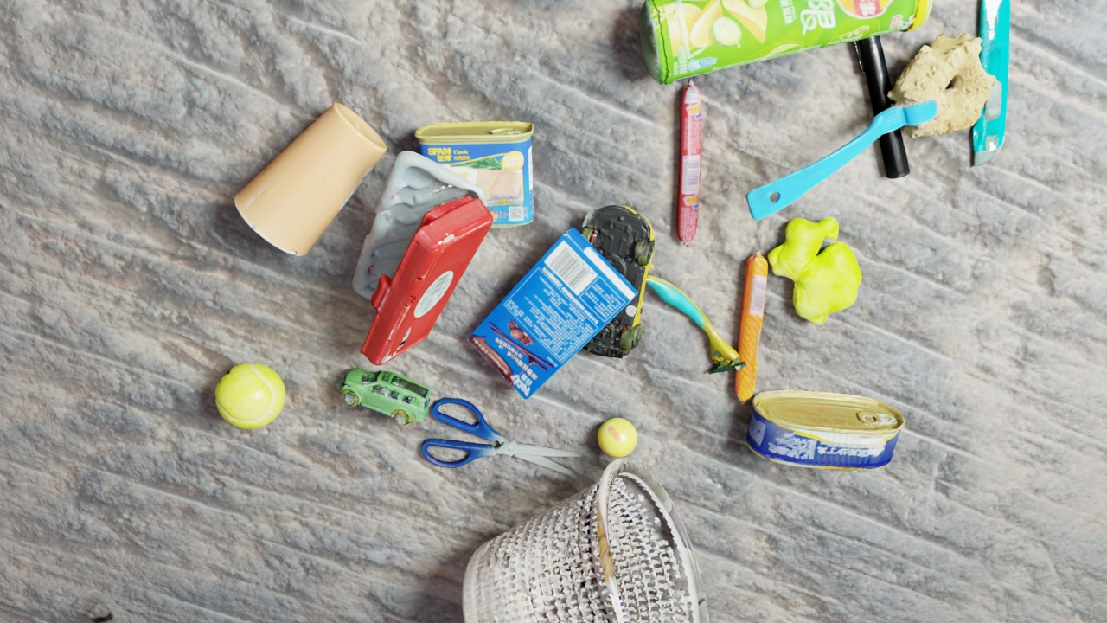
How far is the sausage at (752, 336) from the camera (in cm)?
77.7
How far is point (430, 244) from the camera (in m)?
0.640
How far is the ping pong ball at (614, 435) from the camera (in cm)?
81.4
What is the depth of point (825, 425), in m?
0.767
